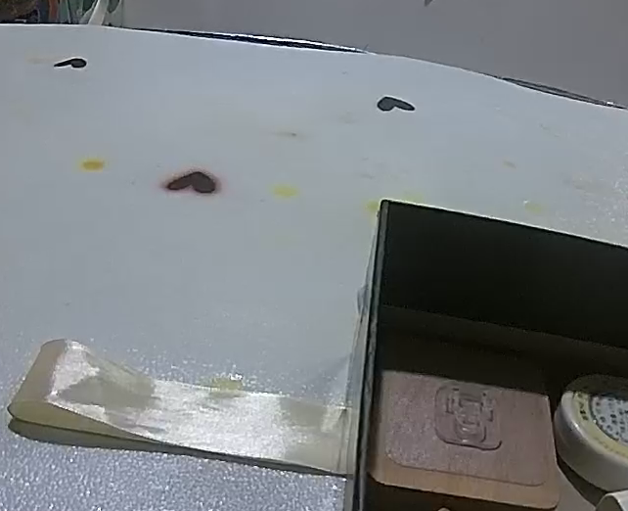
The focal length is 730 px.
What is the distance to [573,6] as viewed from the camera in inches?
48.67

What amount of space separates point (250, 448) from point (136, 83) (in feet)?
1.15

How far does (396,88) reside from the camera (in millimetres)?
561

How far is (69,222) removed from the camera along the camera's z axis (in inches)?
13.68

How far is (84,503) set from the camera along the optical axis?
212 mm

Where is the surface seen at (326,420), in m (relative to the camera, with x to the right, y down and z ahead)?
(0.004, 0.058, 0.255)

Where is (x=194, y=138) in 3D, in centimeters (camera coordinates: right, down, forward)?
(-7.3, -7.3, 44.2)

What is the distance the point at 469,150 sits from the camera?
0.48 m

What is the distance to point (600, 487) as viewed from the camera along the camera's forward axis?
0.761 ft

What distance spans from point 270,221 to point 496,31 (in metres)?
1.06

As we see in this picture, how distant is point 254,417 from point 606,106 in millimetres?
499

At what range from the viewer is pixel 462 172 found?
448 mm

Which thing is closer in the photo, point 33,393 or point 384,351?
point 33,393

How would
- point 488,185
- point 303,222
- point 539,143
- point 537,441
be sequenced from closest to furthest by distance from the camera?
point 537,441 < point 303,222 < point 488,185 < point 539,143

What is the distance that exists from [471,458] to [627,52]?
1.26 meters

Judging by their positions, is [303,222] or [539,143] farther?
[539,143]

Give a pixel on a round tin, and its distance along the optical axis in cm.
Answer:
(618, 430), 23.9 cm

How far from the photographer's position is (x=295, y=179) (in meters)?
0.41
